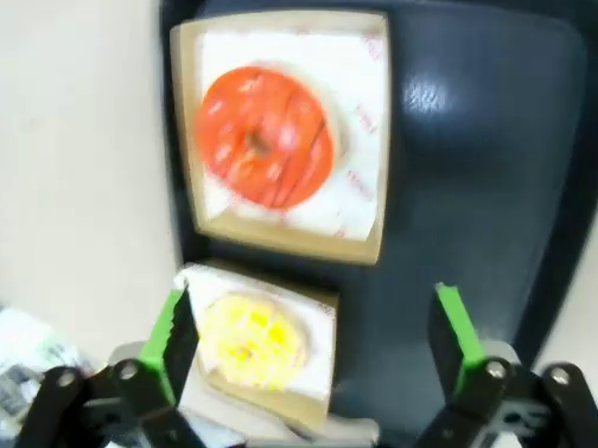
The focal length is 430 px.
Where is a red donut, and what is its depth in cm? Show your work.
Position in the image: (265, 138)
Edge pixels: (208, 89), (321, 184)
Size in pixels = sqrt((321 - 208)**2 + (184 - 89)**2) = 148 px
Physical size ~ 9.2 cm
Depth = focal length * physical size / size in pixels = 430 * 9.2 / 148 = 26.7 cm
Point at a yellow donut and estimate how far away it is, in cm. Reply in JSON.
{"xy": [246, 339], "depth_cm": 32.5}
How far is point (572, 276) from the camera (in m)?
0.223
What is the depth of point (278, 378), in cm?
33.2
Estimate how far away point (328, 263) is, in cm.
31.3
